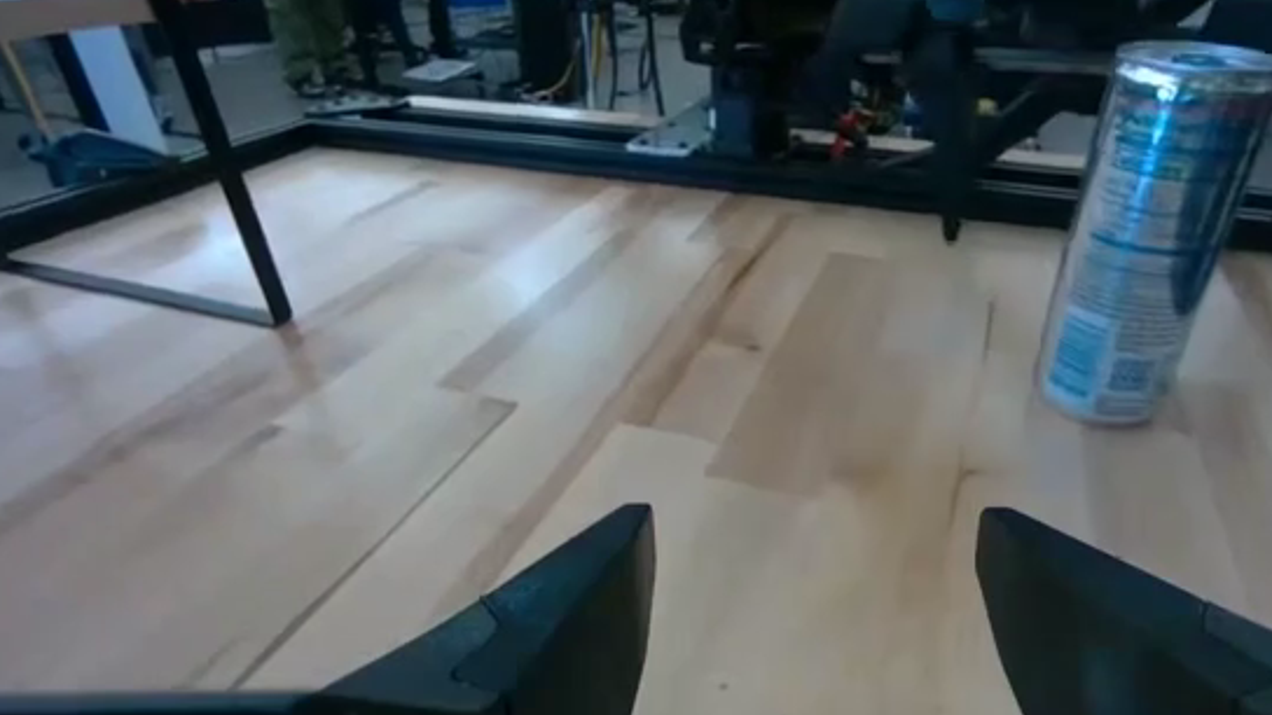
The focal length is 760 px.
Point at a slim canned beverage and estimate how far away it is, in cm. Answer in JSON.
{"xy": [1196, 92], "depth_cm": 23.6}
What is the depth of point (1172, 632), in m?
0.068
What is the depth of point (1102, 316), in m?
0.286
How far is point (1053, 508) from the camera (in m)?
0.263
